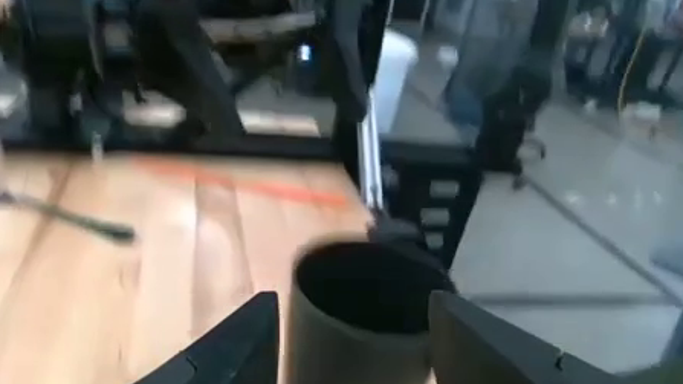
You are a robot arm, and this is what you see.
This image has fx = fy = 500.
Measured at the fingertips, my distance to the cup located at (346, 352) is 101mm.
